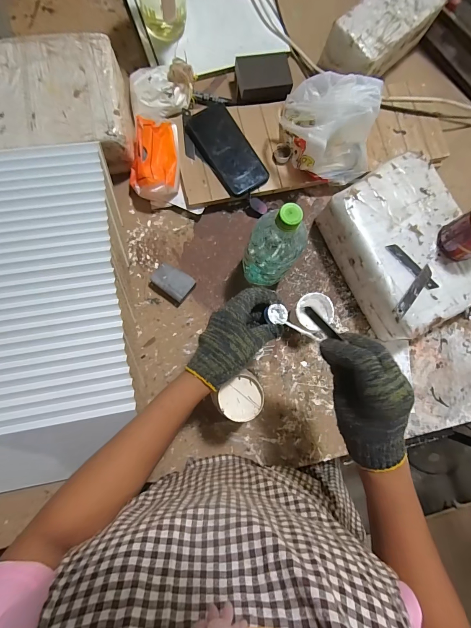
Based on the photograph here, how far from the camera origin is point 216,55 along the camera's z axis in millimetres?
605

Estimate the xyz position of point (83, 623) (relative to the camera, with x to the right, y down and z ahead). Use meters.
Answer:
(-0.087, 0.178, 0.172)

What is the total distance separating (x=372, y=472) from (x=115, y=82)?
675mm

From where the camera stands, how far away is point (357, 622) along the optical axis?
0.598ft

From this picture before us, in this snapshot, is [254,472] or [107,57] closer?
[254,472]

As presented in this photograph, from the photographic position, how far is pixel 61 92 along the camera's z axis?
478 millimetres

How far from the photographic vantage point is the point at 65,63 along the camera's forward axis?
483 millimetres

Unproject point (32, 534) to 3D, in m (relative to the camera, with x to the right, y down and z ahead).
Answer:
(-0.200, 0.217, 0.295)

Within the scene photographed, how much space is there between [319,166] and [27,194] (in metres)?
0.491

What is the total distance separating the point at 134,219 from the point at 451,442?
1.516 metres

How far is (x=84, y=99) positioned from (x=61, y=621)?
621mm

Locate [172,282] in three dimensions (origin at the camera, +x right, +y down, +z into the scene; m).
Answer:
(-0.111, -0.055, 0.528)

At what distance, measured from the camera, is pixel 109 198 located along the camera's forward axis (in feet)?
1.649

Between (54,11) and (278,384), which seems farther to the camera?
(54,11)

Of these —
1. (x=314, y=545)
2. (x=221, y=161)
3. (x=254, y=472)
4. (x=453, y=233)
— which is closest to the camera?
(x=314, y=545)

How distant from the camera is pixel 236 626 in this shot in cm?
17.3

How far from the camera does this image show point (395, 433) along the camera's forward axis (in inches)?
11.71

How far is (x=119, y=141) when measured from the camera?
0.489 meters

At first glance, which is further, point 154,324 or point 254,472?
point 154,324

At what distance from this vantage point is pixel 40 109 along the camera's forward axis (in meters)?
0.472

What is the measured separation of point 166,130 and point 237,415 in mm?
496

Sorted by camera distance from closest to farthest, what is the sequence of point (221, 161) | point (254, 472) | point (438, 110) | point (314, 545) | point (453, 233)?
point (314, 545) → point (254, 472) → point (453, 233) → point (221, 161) → point (438, 110)

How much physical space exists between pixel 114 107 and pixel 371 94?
0.424 meters
